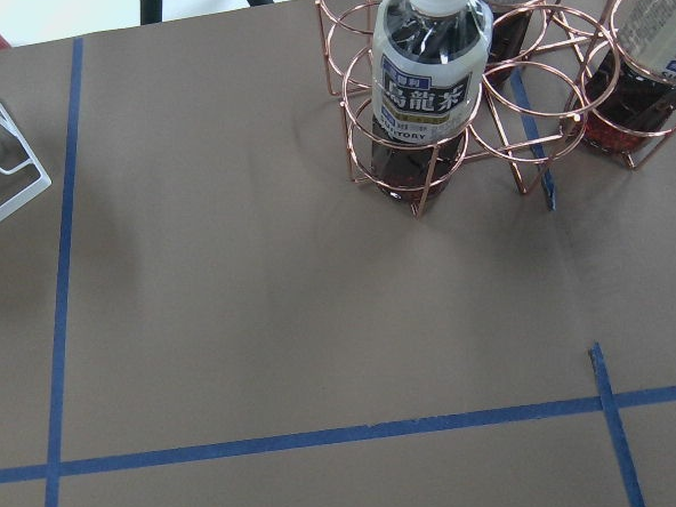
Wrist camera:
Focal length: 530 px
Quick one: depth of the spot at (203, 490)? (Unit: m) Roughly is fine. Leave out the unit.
0.37
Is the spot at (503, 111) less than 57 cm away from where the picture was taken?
yes
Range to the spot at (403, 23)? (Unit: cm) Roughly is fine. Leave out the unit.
26
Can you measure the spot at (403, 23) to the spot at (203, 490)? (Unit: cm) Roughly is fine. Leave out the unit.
33
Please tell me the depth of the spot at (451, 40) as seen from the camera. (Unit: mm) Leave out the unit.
260
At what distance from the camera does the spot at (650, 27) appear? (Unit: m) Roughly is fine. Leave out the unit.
0.31
